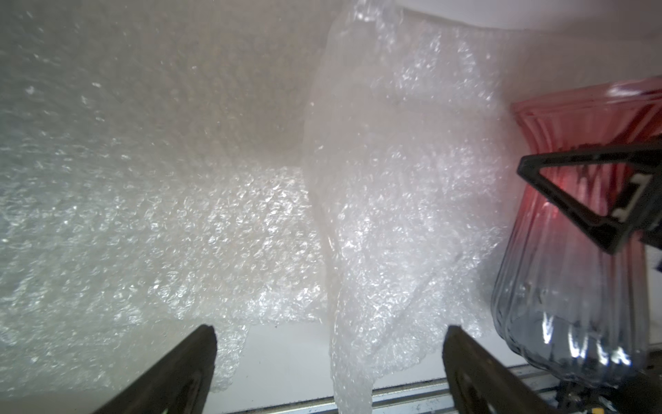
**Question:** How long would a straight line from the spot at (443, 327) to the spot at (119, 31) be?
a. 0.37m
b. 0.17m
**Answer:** a

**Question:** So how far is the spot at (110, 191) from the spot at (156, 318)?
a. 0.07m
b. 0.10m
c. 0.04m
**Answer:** b

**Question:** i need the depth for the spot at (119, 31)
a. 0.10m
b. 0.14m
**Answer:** b

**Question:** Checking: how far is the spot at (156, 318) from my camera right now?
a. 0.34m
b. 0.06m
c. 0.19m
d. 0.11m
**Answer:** c

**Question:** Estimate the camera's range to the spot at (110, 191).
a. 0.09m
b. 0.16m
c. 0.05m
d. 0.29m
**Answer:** b

